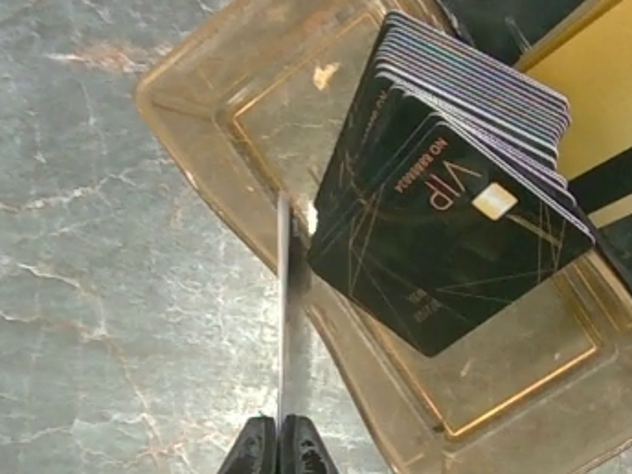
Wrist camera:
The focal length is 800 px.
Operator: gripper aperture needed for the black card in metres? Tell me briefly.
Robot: The real-world width of the black card is close to 0.072 m.
